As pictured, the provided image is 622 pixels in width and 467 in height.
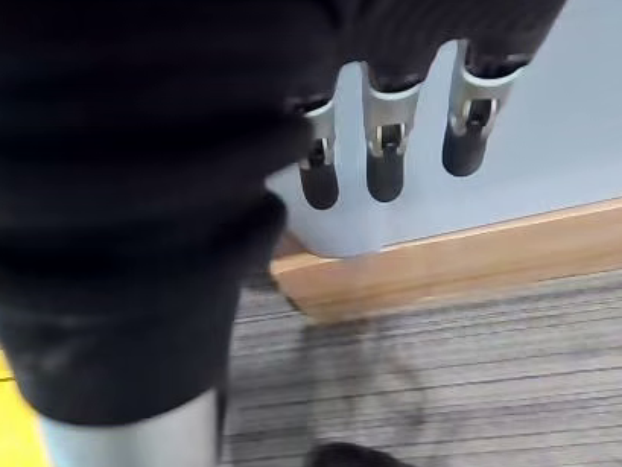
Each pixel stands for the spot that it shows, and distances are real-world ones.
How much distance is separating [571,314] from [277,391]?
36.8 cm

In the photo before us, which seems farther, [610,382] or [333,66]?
[610,382]

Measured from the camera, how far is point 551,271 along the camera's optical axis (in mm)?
571

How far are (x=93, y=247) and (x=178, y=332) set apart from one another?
17 millimetres

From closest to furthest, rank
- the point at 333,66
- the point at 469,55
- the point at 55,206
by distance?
the point at 55,206 < the point at 333,66 < the point at 469,55

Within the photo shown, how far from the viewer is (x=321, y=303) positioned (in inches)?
22.59

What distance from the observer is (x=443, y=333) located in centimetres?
59.8

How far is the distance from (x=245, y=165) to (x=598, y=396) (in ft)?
2.048

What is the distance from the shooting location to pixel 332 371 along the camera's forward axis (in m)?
0.592

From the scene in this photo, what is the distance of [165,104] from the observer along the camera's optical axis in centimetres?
5.6

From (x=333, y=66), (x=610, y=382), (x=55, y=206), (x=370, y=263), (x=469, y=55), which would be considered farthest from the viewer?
(x=610, y=382)

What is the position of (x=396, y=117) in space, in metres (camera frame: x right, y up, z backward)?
(0.026, 0.035, -0.150)

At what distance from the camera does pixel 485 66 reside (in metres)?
0.113

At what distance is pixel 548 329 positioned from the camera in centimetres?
58.7

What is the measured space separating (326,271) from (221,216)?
1.294 ft

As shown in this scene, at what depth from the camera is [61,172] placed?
55mm

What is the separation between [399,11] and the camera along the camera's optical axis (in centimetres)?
8.3

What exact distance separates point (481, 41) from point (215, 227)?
2.63 inches

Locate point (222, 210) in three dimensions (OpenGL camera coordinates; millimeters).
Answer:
(-12, 3, -66)

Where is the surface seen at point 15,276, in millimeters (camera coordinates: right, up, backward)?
(-37, -5, -59)

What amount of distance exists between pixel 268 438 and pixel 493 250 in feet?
1.113

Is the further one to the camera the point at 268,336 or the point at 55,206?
the point at 268,336
